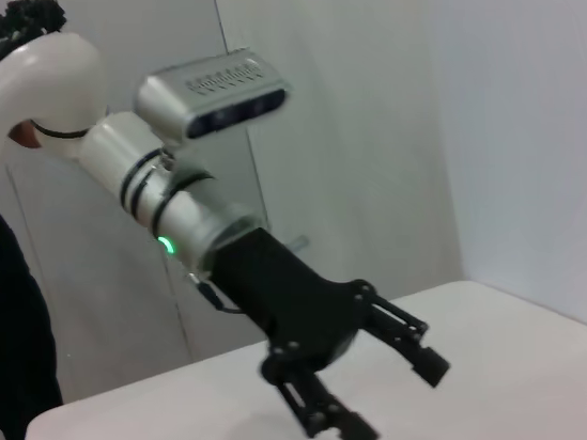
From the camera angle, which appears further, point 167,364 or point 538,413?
point 167,364

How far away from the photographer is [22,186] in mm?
1797

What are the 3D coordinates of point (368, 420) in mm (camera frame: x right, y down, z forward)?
(67, 180, 586)

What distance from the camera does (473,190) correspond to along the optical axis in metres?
0.824

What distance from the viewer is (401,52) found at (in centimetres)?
108.6

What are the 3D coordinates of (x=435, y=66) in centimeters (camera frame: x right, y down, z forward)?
(18.2, -19.6, 83.0)

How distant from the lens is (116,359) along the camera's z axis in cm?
195.3

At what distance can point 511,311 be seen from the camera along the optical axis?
75.5 cm

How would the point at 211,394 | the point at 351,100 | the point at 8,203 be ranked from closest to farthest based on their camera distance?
the point at 211,394
the point at 351,100
the point at 8,203

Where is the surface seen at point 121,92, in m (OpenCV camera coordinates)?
(-0.483, -0.359, 1.820)

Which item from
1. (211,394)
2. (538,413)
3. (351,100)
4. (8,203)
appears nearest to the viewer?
(538,413)

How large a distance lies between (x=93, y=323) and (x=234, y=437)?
142.2cm

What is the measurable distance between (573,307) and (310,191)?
0.965 meters

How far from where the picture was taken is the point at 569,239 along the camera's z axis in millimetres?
679

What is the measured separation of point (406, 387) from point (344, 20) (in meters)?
0.812

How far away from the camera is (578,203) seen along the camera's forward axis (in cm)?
65.1

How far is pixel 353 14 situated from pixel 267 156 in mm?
706

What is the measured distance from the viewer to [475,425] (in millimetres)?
550

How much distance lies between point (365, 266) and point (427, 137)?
43.7cm

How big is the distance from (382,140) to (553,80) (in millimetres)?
585

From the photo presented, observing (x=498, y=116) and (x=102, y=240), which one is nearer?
(x=498, y=116)

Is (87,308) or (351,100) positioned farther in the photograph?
(87,308)

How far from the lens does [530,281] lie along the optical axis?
2.492 feet
